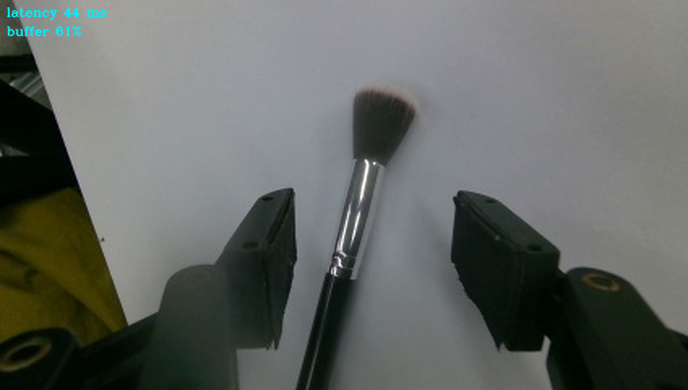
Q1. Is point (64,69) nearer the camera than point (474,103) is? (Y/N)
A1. N

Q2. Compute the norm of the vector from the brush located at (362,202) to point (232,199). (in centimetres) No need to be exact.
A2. 7

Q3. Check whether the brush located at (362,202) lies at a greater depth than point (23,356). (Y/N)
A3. Y

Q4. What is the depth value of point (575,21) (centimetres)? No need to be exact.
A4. 14

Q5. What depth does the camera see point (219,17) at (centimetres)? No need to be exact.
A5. 19

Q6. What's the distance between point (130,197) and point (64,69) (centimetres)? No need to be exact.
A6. 10

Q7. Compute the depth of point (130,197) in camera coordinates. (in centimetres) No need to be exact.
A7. 18

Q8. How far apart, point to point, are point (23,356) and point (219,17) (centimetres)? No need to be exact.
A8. 18

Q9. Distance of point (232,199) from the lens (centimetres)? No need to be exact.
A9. 17

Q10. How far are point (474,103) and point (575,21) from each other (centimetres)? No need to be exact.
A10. 5

